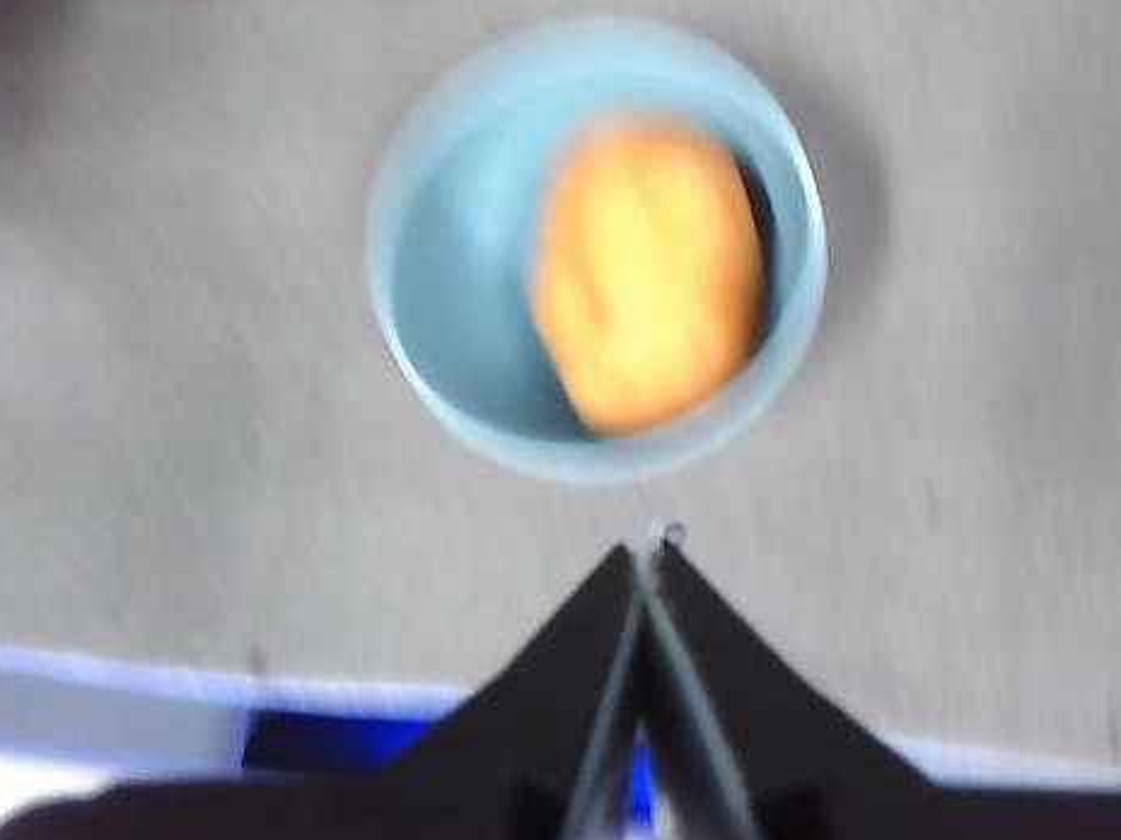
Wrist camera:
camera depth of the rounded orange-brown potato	11.0 inches
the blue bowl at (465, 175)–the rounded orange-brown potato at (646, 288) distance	2.9 inches
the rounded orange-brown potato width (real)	2.5 inches
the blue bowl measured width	4.7 inches
